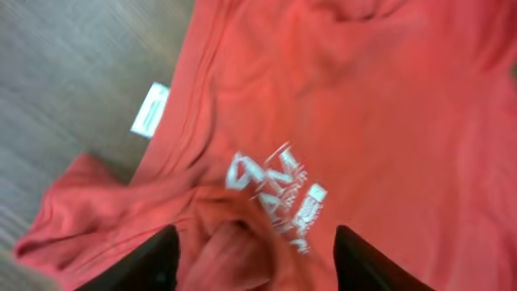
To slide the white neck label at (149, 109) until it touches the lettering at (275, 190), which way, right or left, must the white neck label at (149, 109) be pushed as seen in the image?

Right.

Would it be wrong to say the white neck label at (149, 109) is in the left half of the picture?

No.

